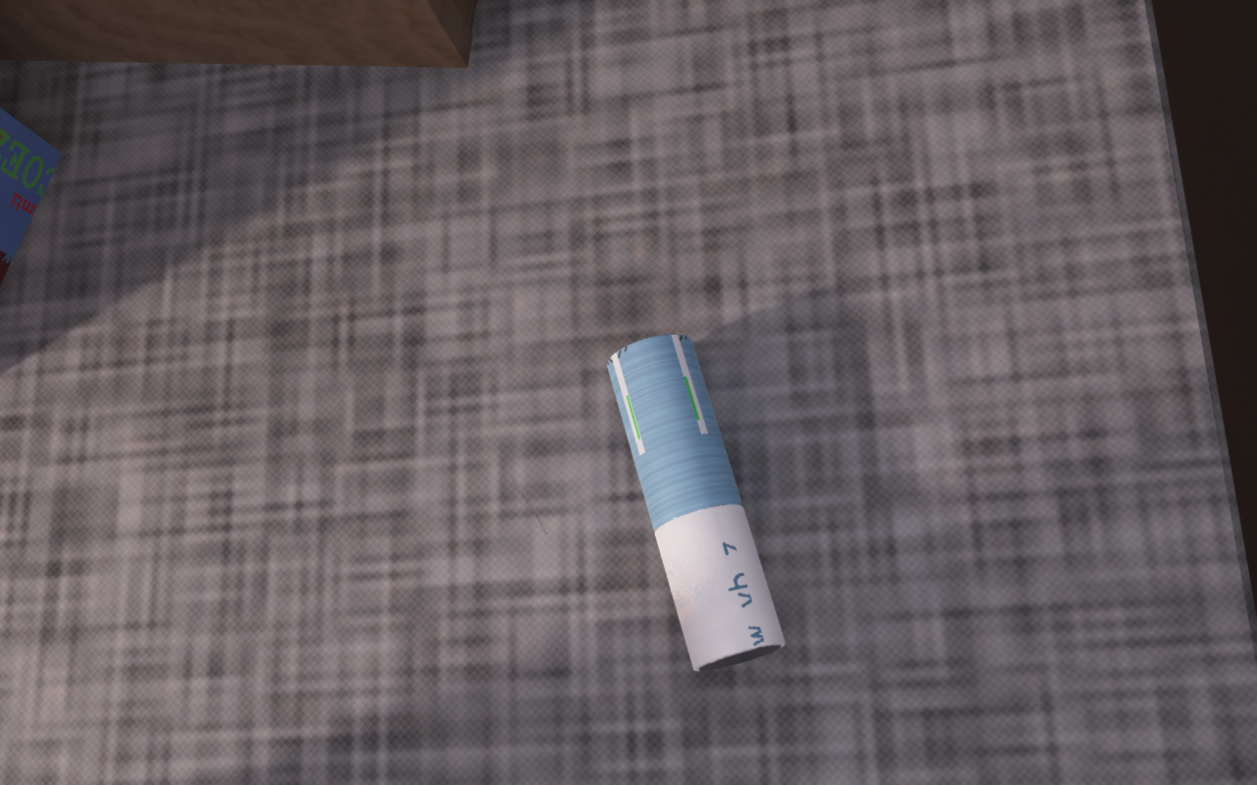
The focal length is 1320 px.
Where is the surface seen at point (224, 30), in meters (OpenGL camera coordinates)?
(-0.095, 0.085, -0.308)

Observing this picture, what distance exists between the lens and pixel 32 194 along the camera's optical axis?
12.62 inches

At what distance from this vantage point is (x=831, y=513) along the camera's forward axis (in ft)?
0.869

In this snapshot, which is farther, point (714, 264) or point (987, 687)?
point (714, 264)

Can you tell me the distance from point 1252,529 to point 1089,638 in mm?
483

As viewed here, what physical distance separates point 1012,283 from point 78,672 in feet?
0.712

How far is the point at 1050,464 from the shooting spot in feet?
0.851

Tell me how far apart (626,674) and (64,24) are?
0.204 metres

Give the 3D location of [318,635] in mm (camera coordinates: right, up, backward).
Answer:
(-66, -52, -279)

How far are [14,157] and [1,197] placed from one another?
10 mm

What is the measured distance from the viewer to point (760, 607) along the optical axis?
24.8 cm

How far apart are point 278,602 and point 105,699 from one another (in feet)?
0.142

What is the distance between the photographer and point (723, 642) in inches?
9.61

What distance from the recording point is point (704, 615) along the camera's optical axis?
0.809 ft

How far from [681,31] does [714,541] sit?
123 millimetres

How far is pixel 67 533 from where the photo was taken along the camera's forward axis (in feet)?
0.976

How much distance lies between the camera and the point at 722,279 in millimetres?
284

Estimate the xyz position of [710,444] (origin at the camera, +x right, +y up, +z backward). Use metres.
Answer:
(0.016, -0.010, -0.258)

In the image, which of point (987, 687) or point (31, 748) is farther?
point (31, 748)

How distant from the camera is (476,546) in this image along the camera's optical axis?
278 millimetres
